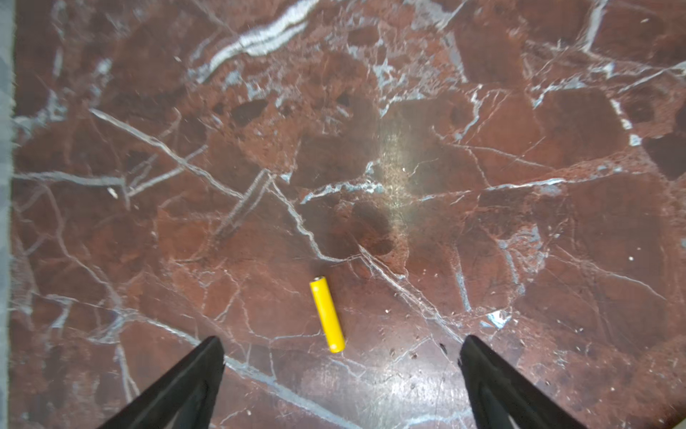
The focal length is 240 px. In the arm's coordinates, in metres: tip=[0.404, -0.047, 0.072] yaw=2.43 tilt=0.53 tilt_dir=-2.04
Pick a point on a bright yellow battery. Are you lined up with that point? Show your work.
Bright yellow battery: at (320, 286)
Going straight down, the gripper lands at: (352, 302)
Gap right in the image ≈ -0.021 m
Gap up in the image ≈ 0.010 m
Image right, in the arm's axes = (cos(yaw), sin(yaw)) = (cos(2.43), sin(2.43)) = (-0.757, 0.653)
Image up, in the arm's axes = (-sin(yaw), cos(yaw)) = (-0.653, -0.757)
Move = gap right * image right + gap up * image up = -0.021 * (-0.757, 0.653) + 0.010 * (-0.653, -0.757) = (0.009, -0.021) m
Goal = tip + move = (0.404, -0.047) + (0.009, -0.021) = (0.413, -0.068) m
Length of the move = sqrt(0.009^2 + (-0.021)^2) = 0.023 m
Lined up (within 0.02 m)? 0.023 >= 0.02, so no
